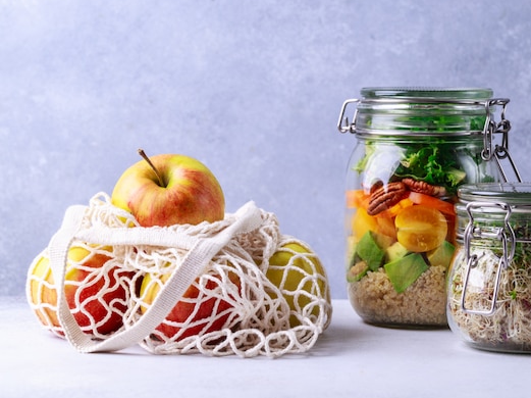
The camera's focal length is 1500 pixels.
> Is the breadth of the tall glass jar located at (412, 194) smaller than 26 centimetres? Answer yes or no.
yes
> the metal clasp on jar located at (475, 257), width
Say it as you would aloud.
three centimetres
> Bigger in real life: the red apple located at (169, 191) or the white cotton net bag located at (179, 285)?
the white cotton net bag
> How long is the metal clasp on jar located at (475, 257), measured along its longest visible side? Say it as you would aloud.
seven centimetres
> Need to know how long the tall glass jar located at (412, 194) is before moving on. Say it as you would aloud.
seventeen centimetres
